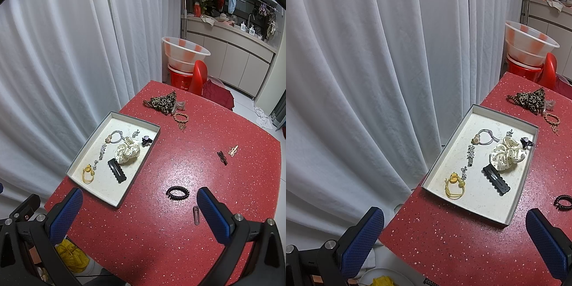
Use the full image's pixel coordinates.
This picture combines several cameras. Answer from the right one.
Q1. Camera distance of the shallow grey tray seen at [515, 200], in inches?
A1. 12.9

Q2. Roughly how far is the polka-dot scrunchie seen at [508, 153] from the black clip seen at [496, 181] in the actual scene, in inches?
A2. 2.8

Q3. How far does the camera sit from the polka-dot scrunchie seen at [508, 153], in inches?
A3. 13.9

Q4. What is the depth value of the spot at [512, 267], in inches?
A4. 9.7

Q5. Estimate the camera's range to the black clip seen at [496, 181]. Give it in inches.
A5. 14.0

Q6. camera to the leopard scrunchie seen at [530, 99] distance pls
Give it in inches.
A6. 18.3

Q7. Any idea how far the leopard scrunchie seen at [530, 99] is from the shallow grey tray seen at [515, 200], in inches?
A7. 13.2

Q8. How far is the spot at [403, 283] from where the picture was taken, in inches?
A8. 27.4

